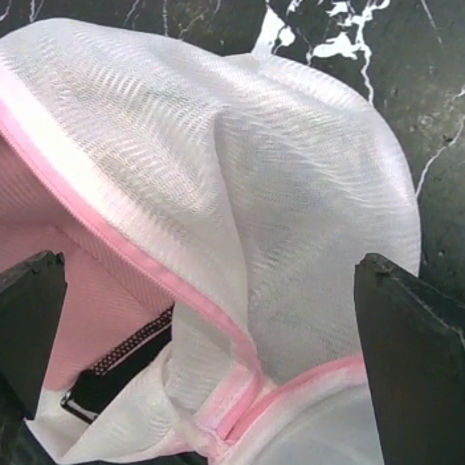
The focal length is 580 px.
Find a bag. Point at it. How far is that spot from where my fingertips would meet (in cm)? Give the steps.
Where the fingertips would meet: pixel (205, 264), depth ≈ 14.9 cm
Bag: pixel (194, 167), depth ≈ 16.9 cm
Ahead = object depth − fingertip depth = 16.9 − 14.9 = 2.0 cm
Right of the fingertips ≈ -0.4 cm
Down from the fingertips ≈ -2.6 cm
Total distance = √(ahead² + right² + down²) = √(2.0² + (-0.4)² + (-2.6)²) = 3.3 cm
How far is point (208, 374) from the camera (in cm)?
19.9
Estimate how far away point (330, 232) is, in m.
0.181
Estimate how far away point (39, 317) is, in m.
0.129
